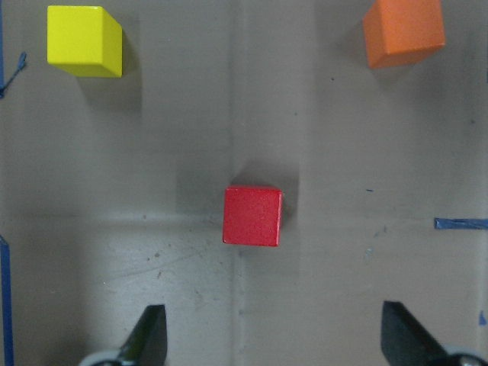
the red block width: 4.6 centimeters
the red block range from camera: 28.8 centimeters
